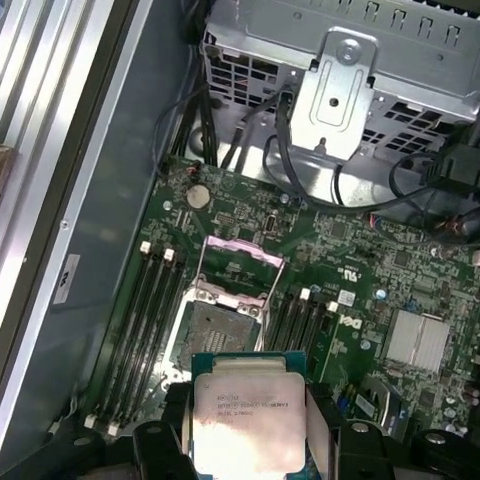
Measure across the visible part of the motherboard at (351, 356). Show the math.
Actual size ≈ 30.8 cm
Edges: (120, 287), (476, 394)
Apparent size = √((476 − 120)² + (394 − 287)²) = 372 px
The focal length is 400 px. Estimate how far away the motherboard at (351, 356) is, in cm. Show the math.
Distance = focal length × actual size ÷ apparent size = 400 × 30.8 ÷ 372 = 33.1 cm
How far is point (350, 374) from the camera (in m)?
0.330
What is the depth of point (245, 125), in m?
0.361
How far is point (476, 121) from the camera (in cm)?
26.2
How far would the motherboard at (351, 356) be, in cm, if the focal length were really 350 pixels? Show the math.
Distance = focal length × actual size ÷ apparent size = 350 × 30.8 ÷ 372 = 29.0 cm
